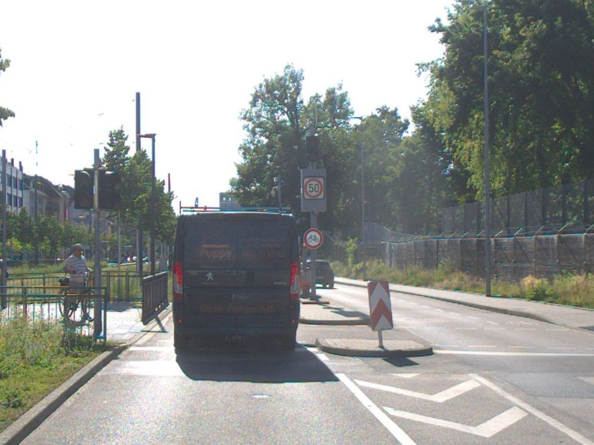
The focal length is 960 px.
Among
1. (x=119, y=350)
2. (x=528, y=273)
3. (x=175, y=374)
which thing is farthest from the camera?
(x=528, y=273)

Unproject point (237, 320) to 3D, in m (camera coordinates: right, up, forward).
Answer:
(-0.91, -1.43, 14.52)

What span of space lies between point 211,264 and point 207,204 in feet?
8.92

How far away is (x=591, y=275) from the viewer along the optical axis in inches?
1179

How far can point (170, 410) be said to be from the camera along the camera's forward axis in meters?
9.43

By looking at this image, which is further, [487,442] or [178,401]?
[178,401]

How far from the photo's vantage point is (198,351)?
1532 centimetres

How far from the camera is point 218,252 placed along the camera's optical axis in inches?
572

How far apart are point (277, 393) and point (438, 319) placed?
13488mm

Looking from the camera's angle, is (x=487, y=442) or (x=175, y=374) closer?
(x=487, y=442)

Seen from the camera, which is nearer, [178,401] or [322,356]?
[178,401]

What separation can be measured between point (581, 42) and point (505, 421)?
143ft

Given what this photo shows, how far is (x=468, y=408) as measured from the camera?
982 cm

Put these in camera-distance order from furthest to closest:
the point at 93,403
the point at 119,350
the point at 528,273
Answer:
the point at 528,273
the point at 119,350
the point at 93,403

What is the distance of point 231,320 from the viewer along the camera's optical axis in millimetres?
14516

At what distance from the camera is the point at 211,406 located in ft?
32.1

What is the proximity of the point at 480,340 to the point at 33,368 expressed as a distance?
30.3ft

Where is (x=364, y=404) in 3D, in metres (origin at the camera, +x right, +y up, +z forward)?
(0.70, -1.81, 9.98)

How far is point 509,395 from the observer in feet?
35.7

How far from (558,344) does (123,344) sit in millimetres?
7908

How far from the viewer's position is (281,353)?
1509 centimetres

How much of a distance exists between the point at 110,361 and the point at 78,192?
19.9 ft

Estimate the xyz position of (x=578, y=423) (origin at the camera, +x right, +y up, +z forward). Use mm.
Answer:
(2593, -1779, 8979)
